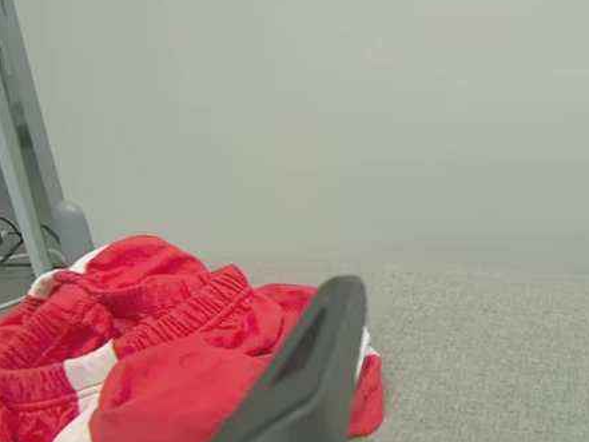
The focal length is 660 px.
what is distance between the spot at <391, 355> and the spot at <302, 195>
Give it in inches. 18.8 in
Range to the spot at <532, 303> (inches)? 14.7 in
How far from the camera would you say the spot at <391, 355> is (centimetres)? 34.5 cm
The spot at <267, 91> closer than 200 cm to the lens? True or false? true
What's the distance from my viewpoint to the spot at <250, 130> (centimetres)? 80.3 cm
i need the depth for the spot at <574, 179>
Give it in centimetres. 64.8 cm
